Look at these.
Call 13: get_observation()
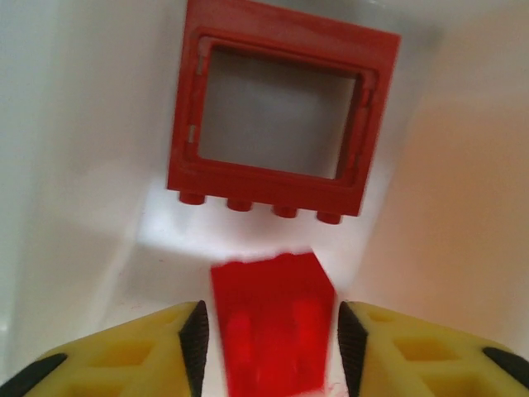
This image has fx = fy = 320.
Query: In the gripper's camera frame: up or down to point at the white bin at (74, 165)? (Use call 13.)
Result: up
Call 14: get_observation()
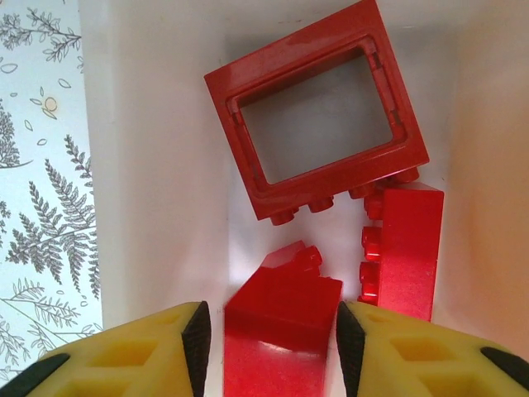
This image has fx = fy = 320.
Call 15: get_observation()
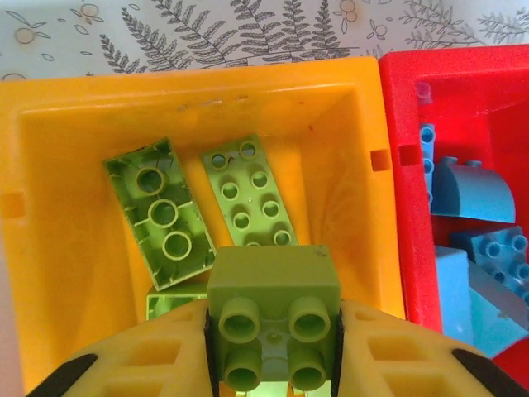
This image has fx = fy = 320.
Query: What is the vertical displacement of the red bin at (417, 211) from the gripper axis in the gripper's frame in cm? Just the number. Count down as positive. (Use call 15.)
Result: -2
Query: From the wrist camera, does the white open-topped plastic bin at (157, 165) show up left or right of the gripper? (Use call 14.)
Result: left
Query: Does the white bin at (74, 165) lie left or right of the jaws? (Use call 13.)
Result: left
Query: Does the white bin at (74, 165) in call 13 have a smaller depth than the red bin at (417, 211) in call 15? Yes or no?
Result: No.
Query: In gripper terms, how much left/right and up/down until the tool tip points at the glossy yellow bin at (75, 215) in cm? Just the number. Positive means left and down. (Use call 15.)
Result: +7, -2
